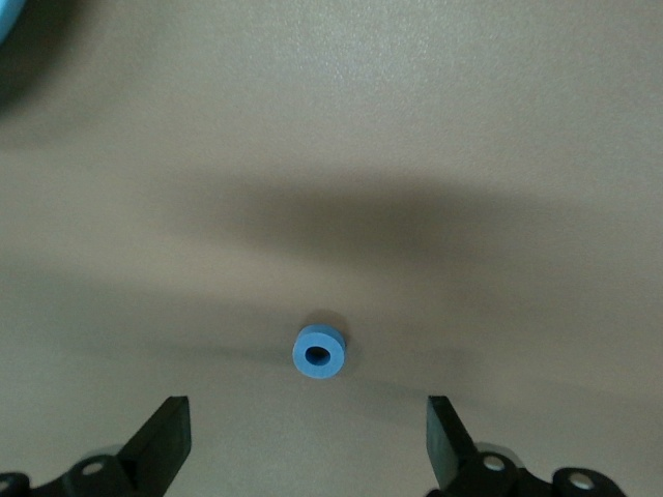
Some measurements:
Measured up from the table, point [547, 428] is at 0.00 m.
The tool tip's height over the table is 0.03 m.
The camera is 0.17 m above the table.
